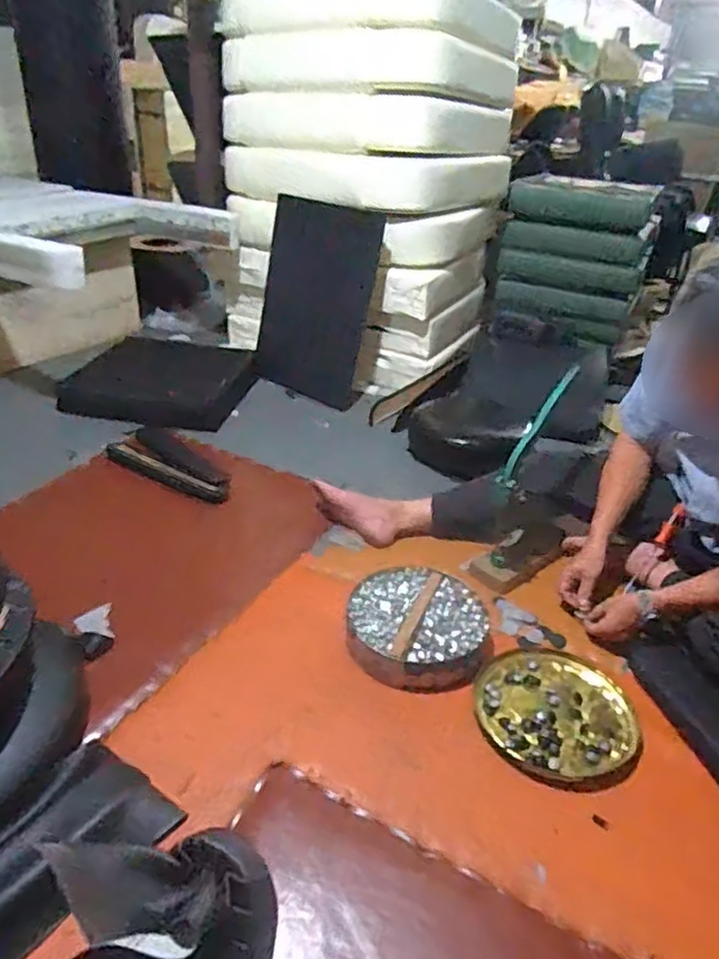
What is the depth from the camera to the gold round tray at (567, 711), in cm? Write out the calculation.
Edges: (475, 719), (637, 719)
True size parallel to the image plane ≈ 27.6 cm
Size in pixels = 637 − 475 = 162 px
Focal length ≈ 660 px
Depth = focal length × true size / size in pixels = 660 × 27.6 / 162 = 112.4 cm
